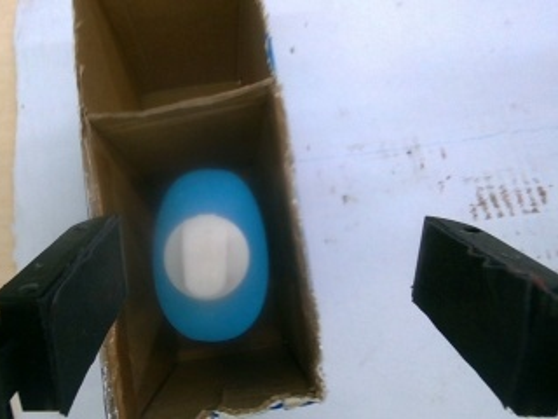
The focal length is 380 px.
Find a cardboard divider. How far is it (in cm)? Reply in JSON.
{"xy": [180, 105], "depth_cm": 18.8}
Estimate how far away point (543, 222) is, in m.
0.337
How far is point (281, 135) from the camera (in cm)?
18.3
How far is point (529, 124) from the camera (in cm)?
35.3
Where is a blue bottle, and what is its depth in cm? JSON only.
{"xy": [211, 254], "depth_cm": 14.0}
